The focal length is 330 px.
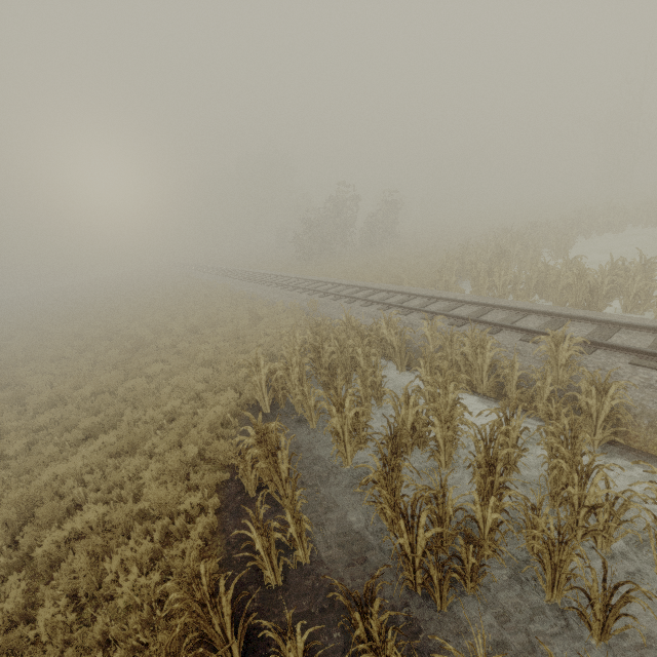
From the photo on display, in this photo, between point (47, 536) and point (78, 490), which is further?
point (78, 490)

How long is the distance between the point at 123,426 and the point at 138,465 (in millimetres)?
1882

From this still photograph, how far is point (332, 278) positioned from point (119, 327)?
1414 cm

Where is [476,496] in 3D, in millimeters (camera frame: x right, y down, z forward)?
(2025, 2291, 4484)

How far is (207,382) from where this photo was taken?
12.0 meters

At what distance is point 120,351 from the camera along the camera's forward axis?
54.9ft

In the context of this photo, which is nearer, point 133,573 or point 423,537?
point 423,537

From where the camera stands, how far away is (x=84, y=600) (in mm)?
5043

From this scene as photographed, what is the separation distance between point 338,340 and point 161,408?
5.70 meters

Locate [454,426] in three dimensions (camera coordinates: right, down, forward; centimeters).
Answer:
(237, 185, 619)

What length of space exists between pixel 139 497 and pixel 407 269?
713 inches

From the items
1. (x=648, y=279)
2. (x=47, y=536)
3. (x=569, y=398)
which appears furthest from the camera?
(x=648, y=279)

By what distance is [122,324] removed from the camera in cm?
2059

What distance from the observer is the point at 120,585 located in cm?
527

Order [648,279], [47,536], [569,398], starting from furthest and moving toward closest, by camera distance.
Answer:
1. [648,279]
2. [569,398]
3. [47,536]

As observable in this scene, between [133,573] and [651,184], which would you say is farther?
[651,184]

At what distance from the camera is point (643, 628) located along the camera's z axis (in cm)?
391

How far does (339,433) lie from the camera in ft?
22.0

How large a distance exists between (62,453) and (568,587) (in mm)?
11793

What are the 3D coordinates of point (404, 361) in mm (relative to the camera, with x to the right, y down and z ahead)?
(2366, 1032, 10164)
